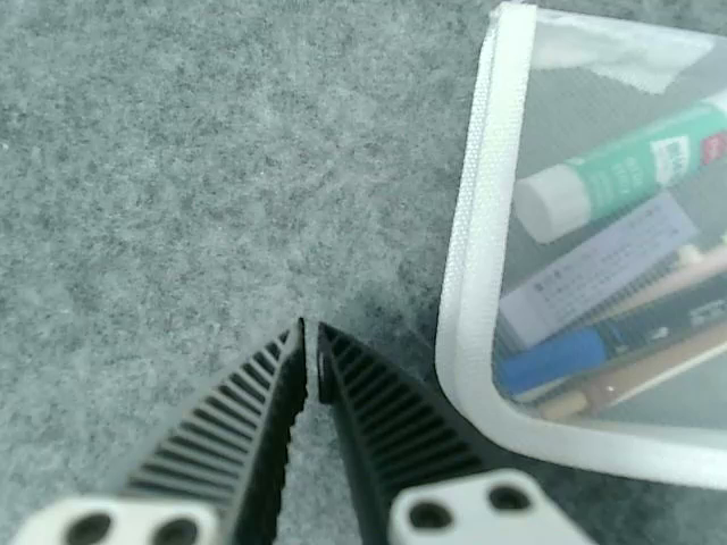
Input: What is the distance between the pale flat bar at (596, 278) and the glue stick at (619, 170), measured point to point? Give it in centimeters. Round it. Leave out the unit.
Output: 3
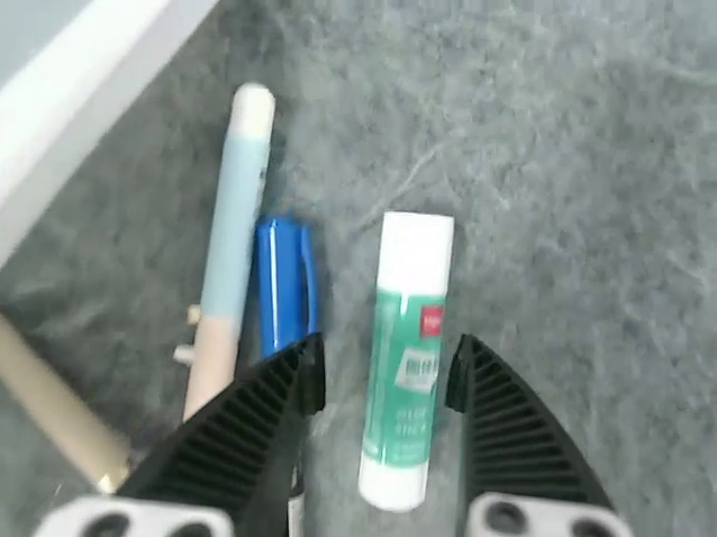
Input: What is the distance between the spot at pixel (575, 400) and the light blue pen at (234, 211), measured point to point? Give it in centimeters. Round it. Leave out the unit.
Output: 12
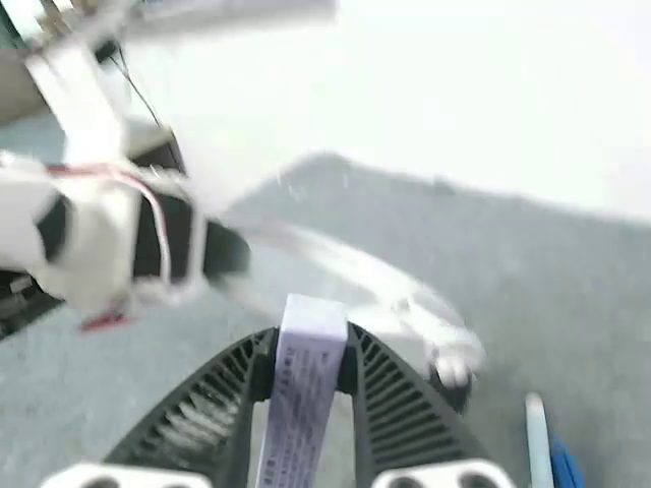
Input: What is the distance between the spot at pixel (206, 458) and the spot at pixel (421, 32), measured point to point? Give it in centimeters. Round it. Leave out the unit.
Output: 62
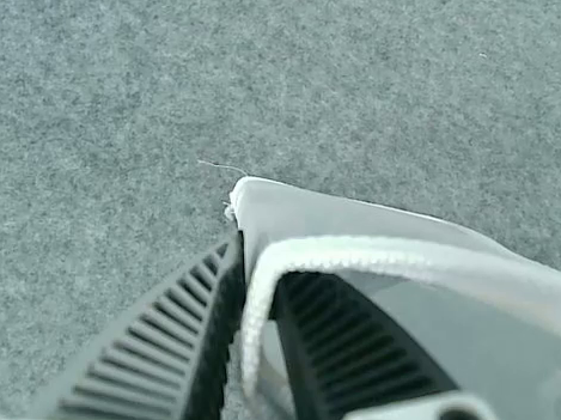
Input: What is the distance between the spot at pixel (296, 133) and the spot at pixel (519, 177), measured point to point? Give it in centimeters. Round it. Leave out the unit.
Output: 13
